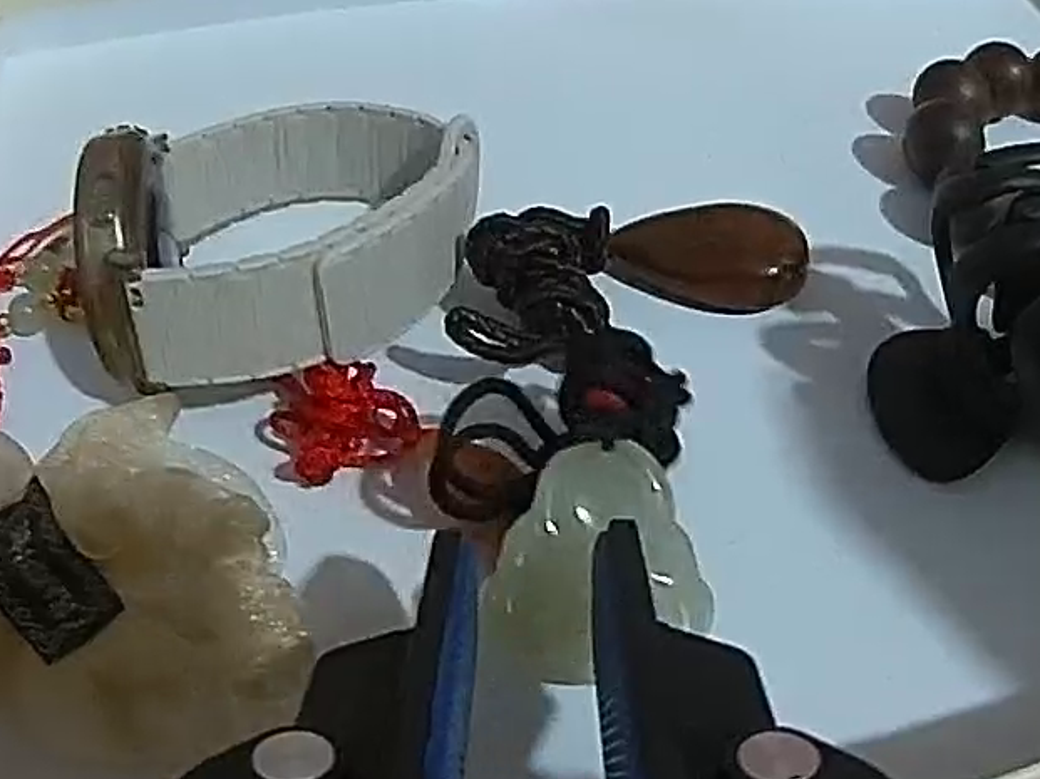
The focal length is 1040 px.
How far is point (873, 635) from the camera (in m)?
0.144
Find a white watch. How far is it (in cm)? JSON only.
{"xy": [163, 320], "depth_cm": 15.1}
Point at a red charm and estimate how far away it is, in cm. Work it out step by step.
Location: (330, 411)
Endpoints: (285, 447), (396, 392)
Apparent span = √((396 - 285)² + (447 - 392)²) = 124 px
Real span ≈ 2.0 cm
Depth = focal length · real span / apparent span = 1040 · 2.0 / 124 = 16.8 cm
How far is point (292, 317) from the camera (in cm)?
15.7
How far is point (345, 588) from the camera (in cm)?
14.9
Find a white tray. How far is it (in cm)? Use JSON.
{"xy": [657, 41], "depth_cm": 26.3}
